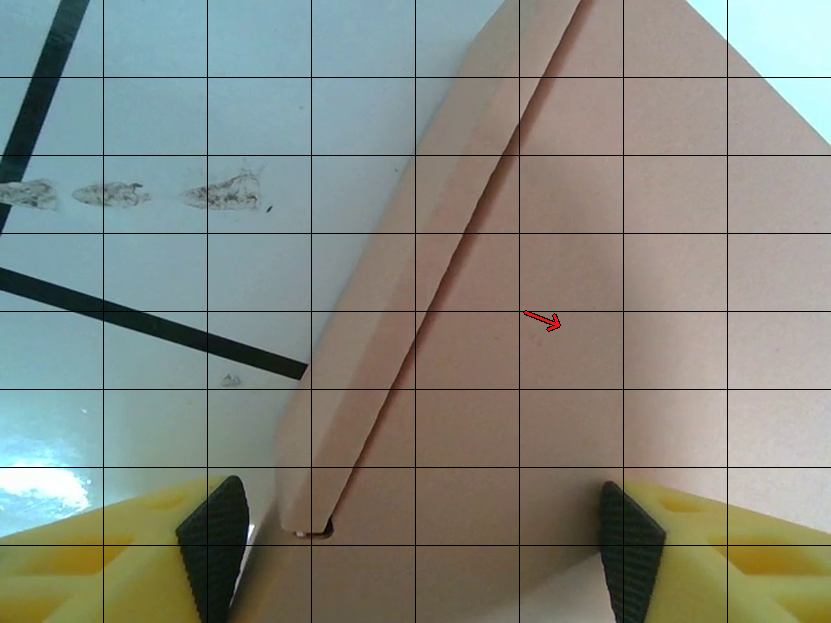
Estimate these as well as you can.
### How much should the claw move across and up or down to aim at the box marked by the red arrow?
In its own frame, the gripper should go toward the box marked by the red arrow by 0.022 m to the right and 0.034 m up.

